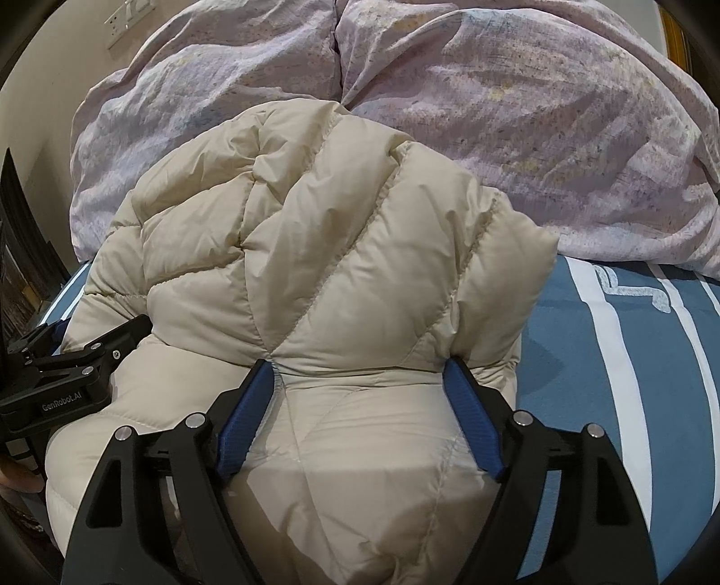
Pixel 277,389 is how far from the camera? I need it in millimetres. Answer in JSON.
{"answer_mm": 106}
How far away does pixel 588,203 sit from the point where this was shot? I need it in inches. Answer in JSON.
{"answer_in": 6.5}
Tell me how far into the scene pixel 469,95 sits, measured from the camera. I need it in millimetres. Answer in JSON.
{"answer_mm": 158}
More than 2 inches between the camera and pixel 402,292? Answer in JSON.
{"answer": true}
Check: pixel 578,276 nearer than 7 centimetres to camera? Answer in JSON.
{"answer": false}
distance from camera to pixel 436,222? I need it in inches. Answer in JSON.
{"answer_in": 3.5}
